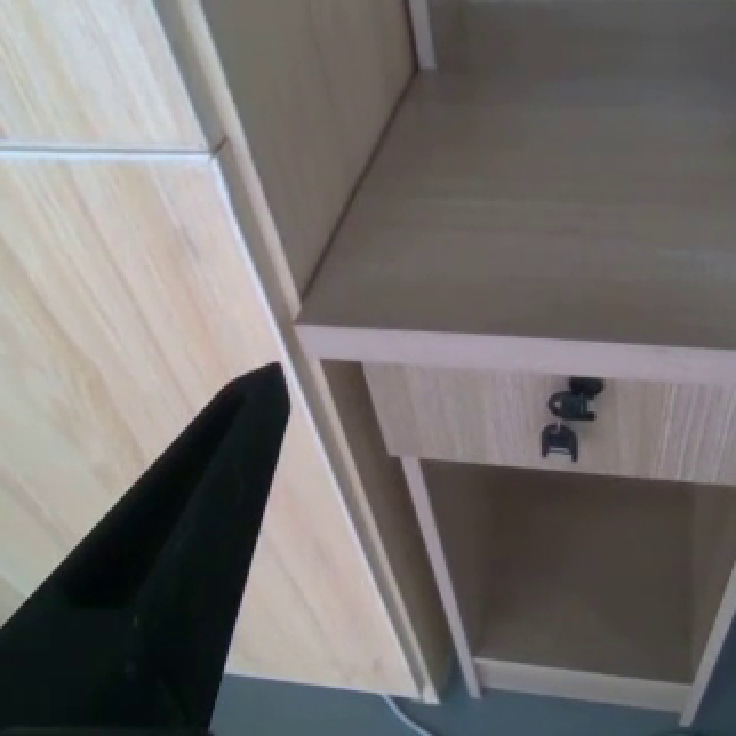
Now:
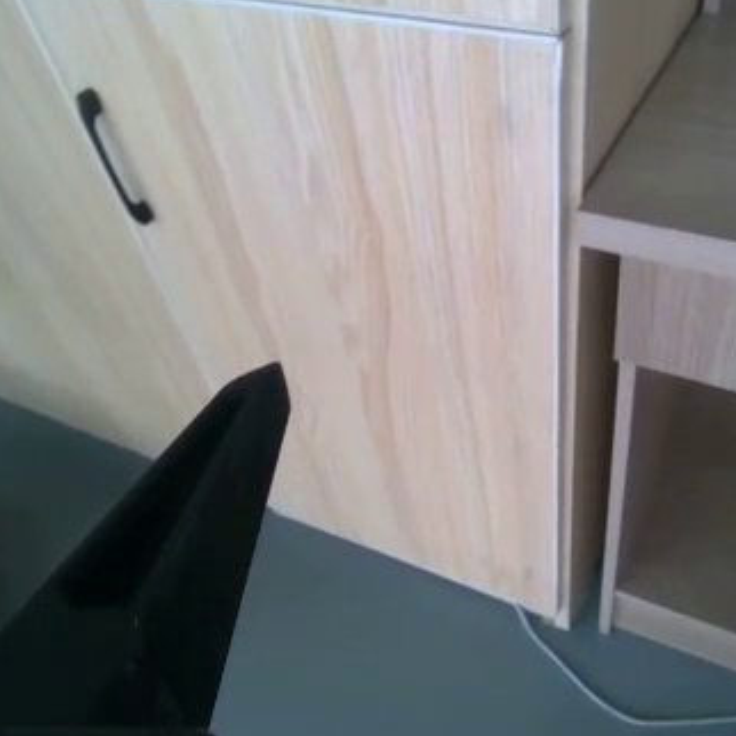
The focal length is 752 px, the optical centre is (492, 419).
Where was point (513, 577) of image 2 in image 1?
[363, 671]
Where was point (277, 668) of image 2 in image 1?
out of view
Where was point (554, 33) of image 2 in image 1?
[204, 149]
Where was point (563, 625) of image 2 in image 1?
[432, 700]
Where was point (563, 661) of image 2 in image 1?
out of view
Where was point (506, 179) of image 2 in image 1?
[208, 301]
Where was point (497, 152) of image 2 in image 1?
[188, 275]
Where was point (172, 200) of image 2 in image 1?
out of view
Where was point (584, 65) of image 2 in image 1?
[254, 173]
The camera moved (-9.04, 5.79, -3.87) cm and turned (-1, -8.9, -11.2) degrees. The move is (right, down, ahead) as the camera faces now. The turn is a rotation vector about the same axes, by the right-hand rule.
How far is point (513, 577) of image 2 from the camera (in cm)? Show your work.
Match in image 1: (363, 671)
Lens distortion: small
Without the rotation = (363, 671) rotated by (1, 8.9, 11.2) degrees = (437, 634)
Disparity in x = 437 - 513 = -76 px
Pixels from centre = 437 - 492 = -55 px
Depth = (focal length × move right - pixels from centre × move ahead) / disparity = (752 × (-9.04) - (-55) × (-3.87)) / (-76) = (-6798.08 - 212.85) / (-76) = -7010.93 / (-76) = 92.2 cm
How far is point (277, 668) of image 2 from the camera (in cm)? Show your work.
Match in image 1: out of view, so can't triangulate
Depth ≈ 100.6 cm
